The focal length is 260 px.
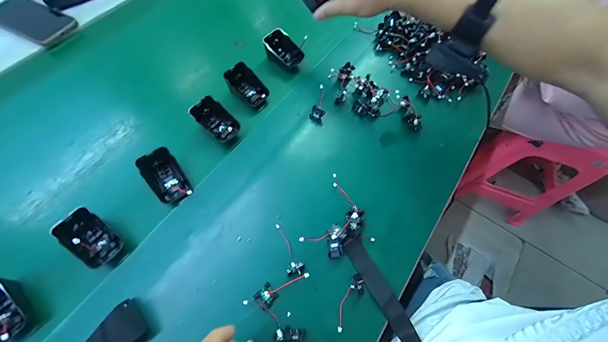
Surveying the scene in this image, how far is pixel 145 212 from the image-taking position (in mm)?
358

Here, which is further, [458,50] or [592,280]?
[592,280]

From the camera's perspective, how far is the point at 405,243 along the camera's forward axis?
1.154ft

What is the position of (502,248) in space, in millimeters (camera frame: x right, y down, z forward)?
(829, 323, 1097)

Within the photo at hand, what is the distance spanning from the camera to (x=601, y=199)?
3.446ft

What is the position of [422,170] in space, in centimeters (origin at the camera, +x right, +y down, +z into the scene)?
(18.4, -0.1, 40.7)

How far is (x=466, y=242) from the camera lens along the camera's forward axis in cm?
108.5

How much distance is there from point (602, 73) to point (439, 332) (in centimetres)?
34.2

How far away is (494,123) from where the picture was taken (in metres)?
0.788

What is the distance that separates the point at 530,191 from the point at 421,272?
1.113 m

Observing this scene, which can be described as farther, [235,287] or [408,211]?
[408,211]

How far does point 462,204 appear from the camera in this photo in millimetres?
1154

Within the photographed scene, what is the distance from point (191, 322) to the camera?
298mm

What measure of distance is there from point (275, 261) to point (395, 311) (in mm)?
159

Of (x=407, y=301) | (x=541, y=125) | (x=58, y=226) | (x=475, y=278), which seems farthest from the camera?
(x=475, y=278)

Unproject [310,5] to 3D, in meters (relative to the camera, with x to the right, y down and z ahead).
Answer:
(0.010, -0.250, 0.398)

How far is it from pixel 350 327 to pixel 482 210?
1.088 metres

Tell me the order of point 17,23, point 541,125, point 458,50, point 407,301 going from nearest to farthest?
point 458,50
point 407,301
point 17,23
point 541,125

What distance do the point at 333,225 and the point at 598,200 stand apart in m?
1.353

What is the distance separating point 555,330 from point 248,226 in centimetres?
33.3

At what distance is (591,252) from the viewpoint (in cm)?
108.8

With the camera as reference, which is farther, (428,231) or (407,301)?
(407,301)

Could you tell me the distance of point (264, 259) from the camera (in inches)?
13.07
